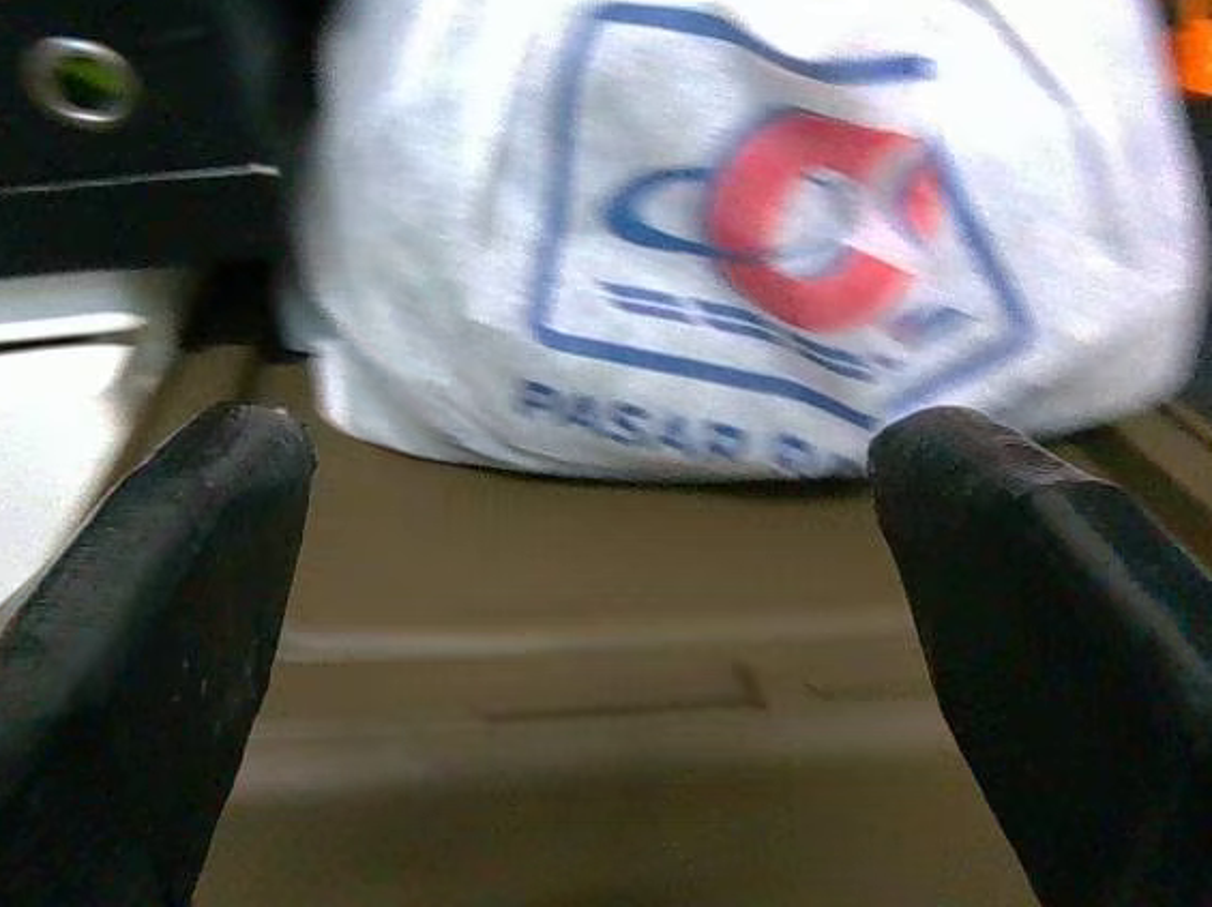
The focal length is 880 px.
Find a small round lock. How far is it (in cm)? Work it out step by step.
Location: (80, 80)
Edge pixels: (70, 125), (91, 42)
Size in the image = √((91 - 70)² + (125 - 42)²) = 86 px
Physical size ≈ 2.6 cm
Distance from the camera = focal length × physical size / size in the image = 880 × 2.6 / 86 = 26.6 cm
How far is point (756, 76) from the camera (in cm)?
22.6
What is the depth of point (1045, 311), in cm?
26.5
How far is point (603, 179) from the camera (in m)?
0.25
